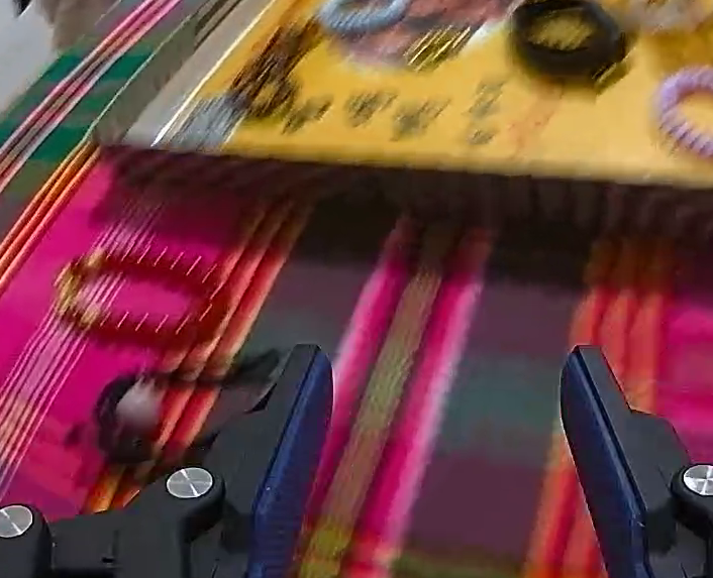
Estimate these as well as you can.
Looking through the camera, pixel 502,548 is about 158 mm away.
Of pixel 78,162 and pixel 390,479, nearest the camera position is pixel 390,479.
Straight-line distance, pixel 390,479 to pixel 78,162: 252 mm.
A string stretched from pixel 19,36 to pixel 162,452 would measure 1520 mm.
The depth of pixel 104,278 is 259 mm.
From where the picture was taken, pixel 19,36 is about 1312 mm away.
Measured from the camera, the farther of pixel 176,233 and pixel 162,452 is pixel 176,233.
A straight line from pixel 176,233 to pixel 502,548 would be 186 mm long.
